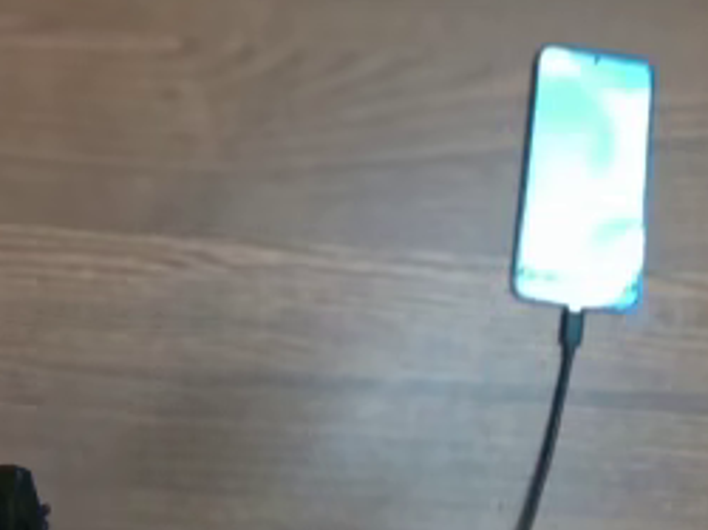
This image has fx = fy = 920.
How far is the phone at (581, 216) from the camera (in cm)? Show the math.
True size ~ 15.9 cm
Opposite edges: (575, 308), (594, 53)
Size in the image = sqrt((594 - 575)**2 + (308 - 53)**2) = 256 px
Distance from the camera = focal length * true size / size in the image = 920 * 15.9 / 256 = 57.1 cm
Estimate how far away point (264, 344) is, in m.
0.505
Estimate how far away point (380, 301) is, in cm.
52.2
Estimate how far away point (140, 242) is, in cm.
50.8
